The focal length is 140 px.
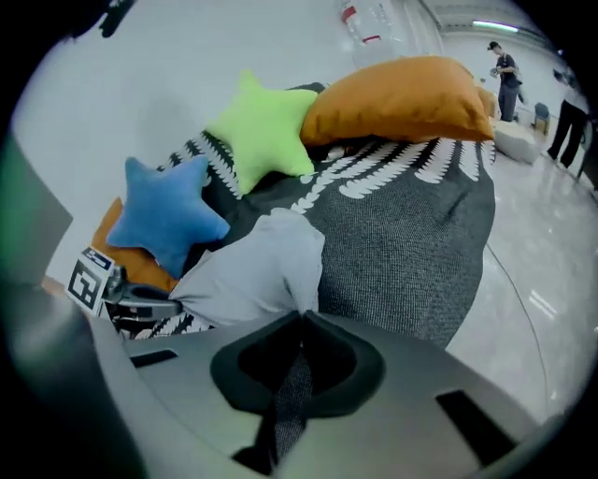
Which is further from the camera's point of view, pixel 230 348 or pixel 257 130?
pixel 257 130

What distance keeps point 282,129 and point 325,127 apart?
0.349ft

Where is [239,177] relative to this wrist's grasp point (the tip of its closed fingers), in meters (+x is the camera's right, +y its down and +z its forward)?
(-0.170, -0.243, 0.277)

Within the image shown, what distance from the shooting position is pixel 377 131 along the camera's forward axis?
232 millimetres

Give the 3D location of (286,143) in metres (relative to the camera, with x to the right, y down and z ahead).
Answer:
(-0.032, -0.245, 0.314)

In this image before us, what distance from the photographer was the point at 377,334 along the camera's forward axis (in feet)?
0.21

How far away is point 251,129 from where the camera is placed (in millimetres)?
293

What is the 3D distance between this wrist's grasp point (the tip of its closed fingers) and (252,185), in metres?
0.39

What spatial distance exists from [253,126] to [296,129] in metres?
0.11

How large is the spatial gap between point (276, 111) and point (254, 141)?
0.300 ft

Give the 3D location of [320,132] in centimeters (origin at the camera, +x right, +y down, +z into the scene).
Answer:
(5.6, -28.1, 31.1)

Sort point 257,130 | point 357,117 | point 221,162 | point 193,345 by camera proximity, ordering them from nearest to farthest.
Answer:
point 193,345 < point 357,117 < point 257,130 < point 221,162

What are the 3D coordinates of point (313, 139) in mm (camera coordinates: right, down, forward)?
(39, -273, 334)

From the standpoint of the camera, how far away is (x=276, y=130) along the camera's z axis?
295mm

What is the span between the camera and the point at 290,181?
0.36m

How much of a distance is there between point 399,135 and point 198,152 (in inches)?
20.97

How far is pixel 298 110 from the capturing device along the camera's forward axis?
27.8 cm

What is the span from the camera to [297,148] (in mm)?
327

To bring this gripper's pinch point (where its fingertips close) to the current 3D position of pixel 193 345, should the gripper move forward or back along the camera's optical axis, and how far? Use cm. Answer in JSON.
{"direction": "back", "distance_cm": 5.7}

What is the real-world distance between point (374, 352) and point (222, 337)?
76mm

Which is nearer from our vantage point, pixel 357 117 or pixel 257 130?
pixel 357 117

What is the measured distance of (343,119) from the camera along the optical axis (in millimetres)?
249

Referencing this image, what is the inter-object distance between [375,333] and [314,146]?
43.8cm

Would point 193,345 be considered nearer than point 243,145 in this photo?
Yes

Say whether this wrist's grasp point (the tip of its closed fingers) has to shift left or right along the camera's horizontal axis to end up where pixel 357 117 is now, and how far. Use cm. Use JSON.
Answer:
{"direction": "right", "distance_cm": 12.7}

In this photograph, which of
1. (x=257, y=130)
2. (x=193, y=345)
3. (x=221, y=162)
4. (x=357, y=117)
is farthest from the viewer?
(x=221, y=162)

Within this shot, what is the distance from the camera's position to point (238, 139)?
313mm
